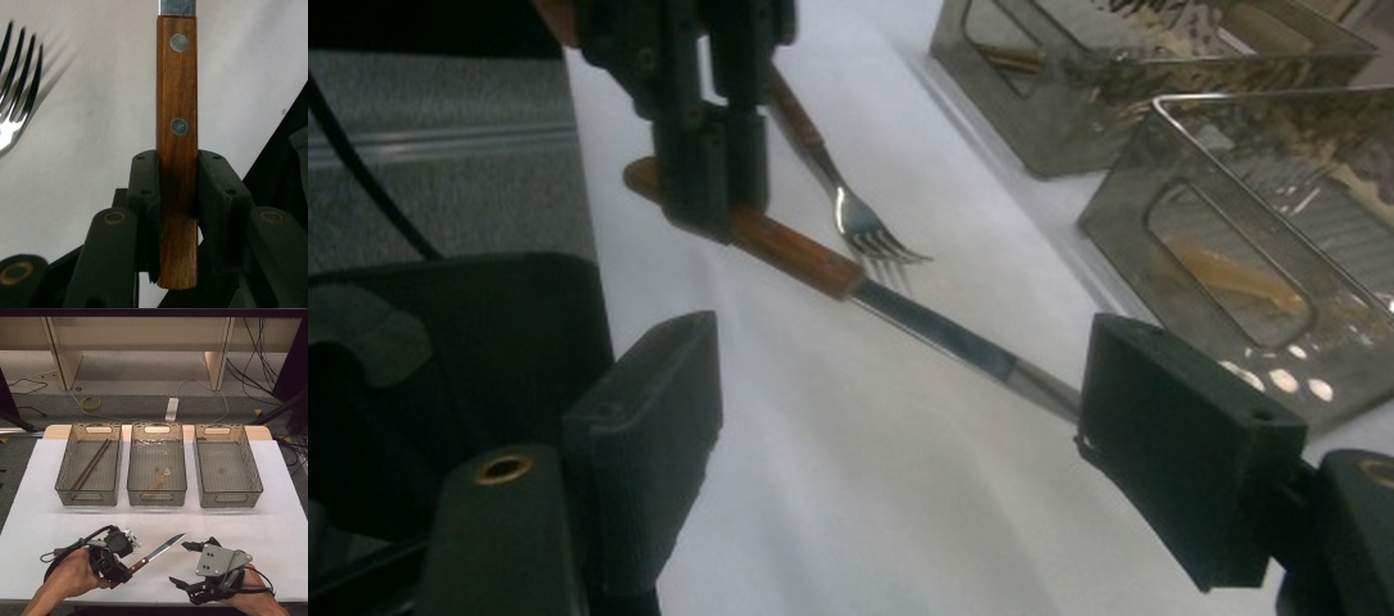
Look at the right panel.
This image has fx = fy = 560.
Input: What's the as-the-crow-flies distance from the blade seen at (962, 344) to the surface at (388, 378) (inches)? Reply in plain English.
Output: The straight-line distance between the blade seen at (962, 344) and the surface at (388, 378) is 10.1 inches.
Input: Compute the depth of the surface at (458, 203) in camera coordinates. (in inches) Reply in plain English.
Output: Along the camera's viewing axis, the surface at (458, 203) is 41.4 inches out.
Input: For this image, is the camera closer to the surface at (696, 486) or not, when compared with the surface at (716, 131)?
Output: Yes
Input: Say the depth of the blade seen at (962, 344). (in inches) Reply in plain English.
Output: The blade seen at (962, 344) sits 7.4 inches from the camera.
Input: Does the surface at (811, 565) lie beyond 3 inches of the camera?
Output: Yes
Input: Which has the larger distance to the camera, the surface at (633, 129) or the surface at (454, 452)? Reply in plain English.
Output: Of the surface at (633, 129) and the surface at (454, 452), the camera is farther from the surface at (633, 129).
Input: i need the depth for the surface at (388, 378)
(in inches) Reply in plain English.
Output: Along the camera's viewing axis, the surface at (388, 378) is 9.9 inches out.
